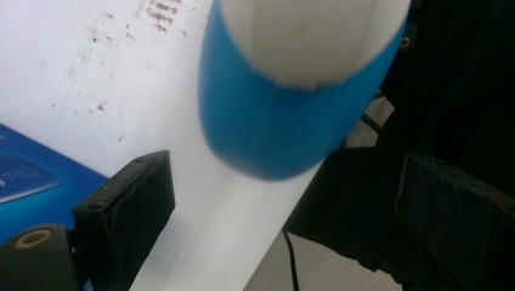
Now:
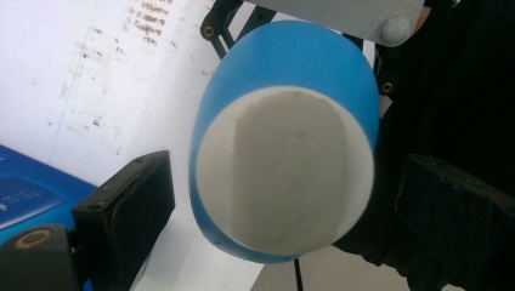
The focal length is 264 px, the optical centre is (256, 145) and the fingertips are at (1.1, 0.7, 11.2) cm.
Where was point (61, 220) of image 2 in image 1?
[59, 207]
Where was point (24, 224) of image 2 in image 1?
[23, 201]
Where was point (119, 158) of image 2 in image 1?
[121, 144]
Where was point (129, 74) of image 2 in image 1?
[137, 60]
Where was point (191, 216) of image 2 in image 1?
[190, 208]
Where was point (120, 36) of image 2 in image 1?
[131, 23]
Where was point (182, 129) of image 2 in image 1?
[187, 118]
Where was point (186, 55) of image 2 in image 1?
[196, 45]
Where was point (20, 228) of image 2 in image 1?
[18, 205]
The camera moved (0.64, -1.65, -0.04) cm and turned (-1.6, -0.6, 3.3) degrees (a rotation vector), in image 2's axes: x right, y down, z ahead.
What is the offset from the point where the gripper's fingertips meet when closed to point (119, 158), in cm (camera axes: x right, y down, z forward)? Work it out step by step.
Match in image 1: (121, 144)
Lens distortion: small
With the camera's turn undone = (121, 144) rotated by (1.6, 0.6, -3.3) degrees = (124, 144)
Disparity in y = 144 − 158 = -14 px
Pixels from centre = 144 − 145 = -1 px
Depth = (focal length × move down − pixels from centre × move ahead) / disparity = (264 × (-1.65) − (-1) × (-0.04)) / (-14) = (-435.6 − 0.04) / (-14) = -435.64 / (-14) = 31.1 cm
Right of the camera = (x − centre x) × depth / focal length = (119 − 256) × 31.1 / 264 = -16.1 cm
Down from the camera = (y − centre y) × depth / focal length = (158 − 145) × 31.1 / 264 = 1.5 cm
Offset = (right, down, depth) − fingertips = (-16.1, 1.5, 31.1) − (1.1, 0.7, 11.2) = (-17.2, 0.8, 19.9) cm
Between the fingers? no
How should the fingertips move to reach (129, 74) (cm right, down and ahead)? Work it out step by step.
Match in image 1: (137, 60)
Lens distortion: small
With the camera's turn undone = (137, 60) rotated by (1.6, 0.6, -3.3) degrees = (134, 59)
Disparity in y = 59 − 74 = -15 px
Pixels from centre = 59 − 145 = -86 px
Depth = (focal length × move down − pixels from centre × move ahead) / disparity = (264 × (-1.65) − (-86) × (-0.04)) / (-15) = (-435.6 − 3.44) / (-15) = -439.04 / (-15) = 29.3 cm
Right of the camera = (x − centre x) × depth / focal length = (129 − 256) × 29.3 / 264 = -14.1 cm
Down from the camera = (y − centre y) × depth / focal length = (74 − 145) × 29.3 / 264 = -7.9 cm
Offset = (right, down, depth) − fingertips = (-14.1, -7.9, 29.3) − (1.1, 0.7, 11.2) = (-15.2, -8.6, 18.1) cm
Between the fingers? no
